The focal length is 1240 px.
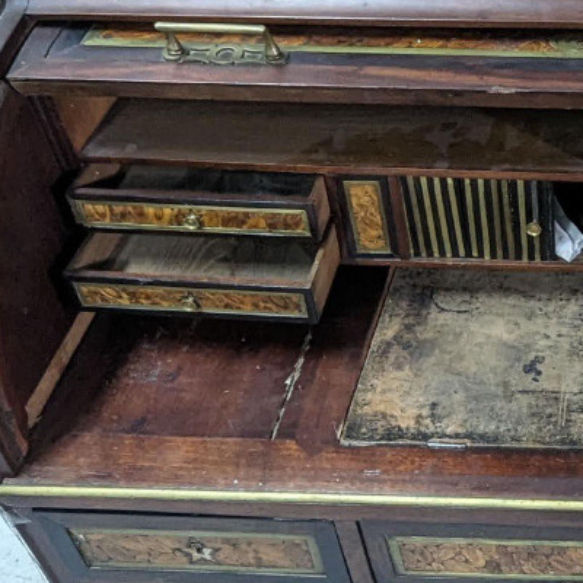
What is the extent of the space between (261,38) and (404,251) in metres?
0.31

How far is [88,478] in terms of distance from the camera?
55.0 inches

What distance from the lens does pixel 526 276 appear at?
62.3 inches

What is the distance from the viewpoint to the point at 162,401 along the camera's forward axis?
1494 mm

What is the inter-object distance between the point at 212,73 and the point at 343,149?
17 centimetres

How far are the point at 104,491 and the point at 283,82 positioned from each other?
49cm

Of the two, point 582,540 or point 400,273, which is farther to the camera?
point 400,273

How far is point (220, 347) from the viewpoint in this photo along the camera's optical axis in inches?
61.5

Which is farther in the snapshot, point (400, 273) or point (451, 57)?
point (400, 273)

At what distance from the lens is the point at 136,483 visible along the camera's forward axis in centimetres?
138

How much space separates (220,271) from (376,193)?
0.23m

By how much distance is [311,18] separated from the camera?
1.31 meters

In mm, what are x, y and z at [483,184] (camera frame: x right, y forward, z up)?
(212, 1370, 118)

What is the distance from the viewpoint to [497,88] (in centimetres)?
124

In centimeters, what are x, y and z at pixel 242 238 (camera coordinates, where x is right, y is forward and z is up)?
(-6, 154, 7)

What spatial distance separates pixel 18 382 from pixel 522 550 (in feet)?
1.97

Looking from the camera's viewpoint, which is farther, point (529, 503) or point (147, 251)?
point (147, 251)

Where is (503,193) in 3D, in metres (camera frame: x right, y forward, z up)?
(0.24, 1.38, 0.11)

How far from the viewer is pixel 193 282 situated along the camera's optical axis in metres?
1.46

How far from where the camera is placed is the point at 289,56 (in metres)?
1.32

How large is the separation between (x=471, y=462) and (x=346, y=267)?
39 centimetres
